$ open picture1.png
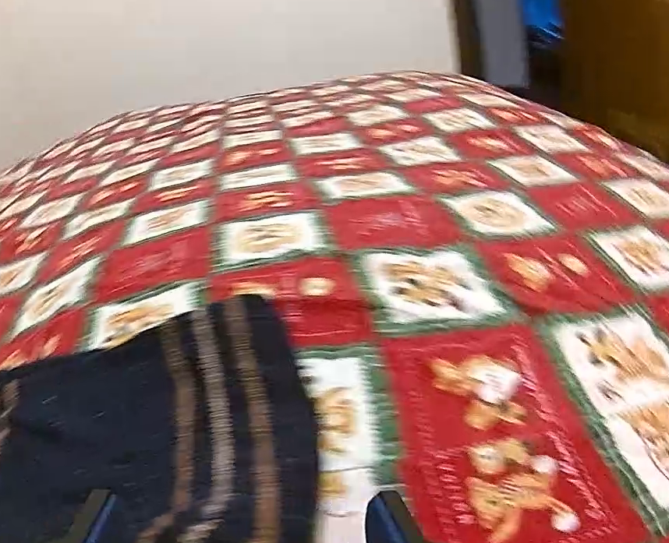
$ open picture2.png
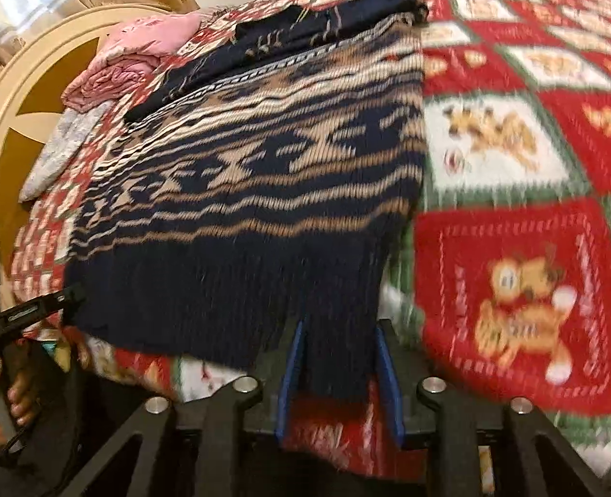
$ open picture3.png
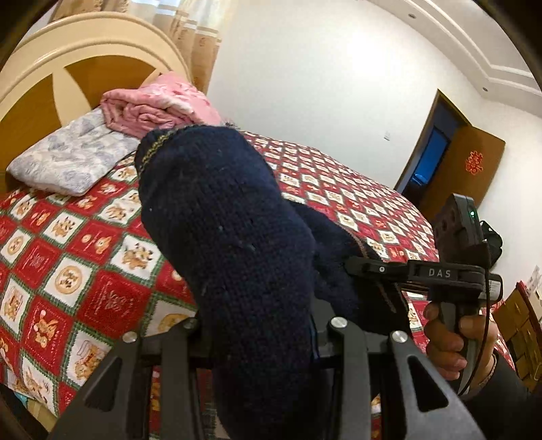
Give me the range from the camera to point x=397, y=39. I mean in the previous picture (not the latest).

The camera is 21.2 cm from point x=397, y=39.

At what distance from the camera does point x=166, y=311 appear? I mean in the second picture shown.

Around 18.5 cm.

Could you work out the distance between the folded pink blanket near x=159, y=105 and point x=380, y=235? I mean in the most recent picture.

About 88.0 cm apart.

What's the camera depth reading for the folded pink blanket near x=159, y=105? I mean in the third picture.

Looks like 53.4 cm.

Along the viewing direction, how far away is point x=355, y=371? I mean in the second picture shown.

Roughly 11.2 cm from the viewpoint.

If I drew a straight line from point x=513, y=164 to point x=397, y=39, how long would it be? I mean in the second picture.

I'd say 17.5 cm.

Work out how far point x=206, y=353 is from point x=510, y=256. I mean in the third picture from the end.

Best guess: 22.0 cm.

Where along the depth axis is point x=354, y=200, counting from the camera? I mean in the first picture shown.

Its depth is about 42.1 cm.

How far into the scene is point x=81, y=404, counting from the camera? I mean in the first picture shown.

Somewhere near 20.8 cm.

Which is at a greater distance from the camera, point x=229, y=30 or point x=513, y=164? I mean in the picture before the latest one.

That would be point x=229, y=30.

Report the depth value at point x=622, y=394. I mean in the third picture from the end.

It's about 21.2 cm away.

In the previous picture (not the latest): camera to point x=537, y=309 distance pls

Estimated at 8.9 cm.

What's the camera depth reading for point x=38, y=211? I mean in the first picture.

That's 59.0 cm.

